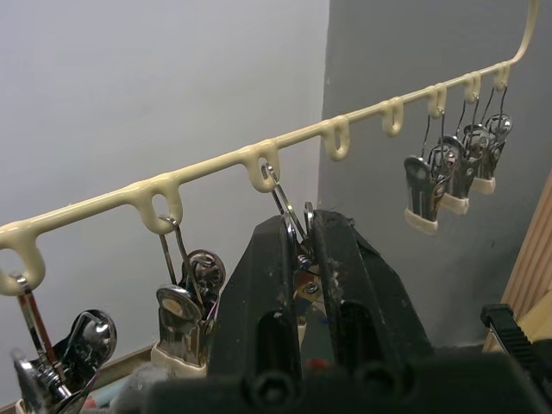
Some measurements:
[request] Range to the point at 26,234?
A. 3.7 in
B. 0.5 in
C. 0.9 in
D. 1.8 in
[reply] A.
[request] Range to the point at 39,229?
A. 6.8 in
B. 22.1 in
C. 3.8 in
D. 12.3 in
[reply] C.
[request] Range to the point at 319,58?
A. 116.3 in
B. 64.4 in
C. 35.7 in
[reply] C.
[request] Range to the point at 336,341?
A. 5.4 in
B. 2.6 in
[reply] B.
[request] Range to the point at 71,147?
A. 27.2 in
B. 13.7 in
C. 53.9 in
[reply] A.
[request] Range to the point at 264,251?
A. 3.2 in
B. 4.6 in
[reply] A.
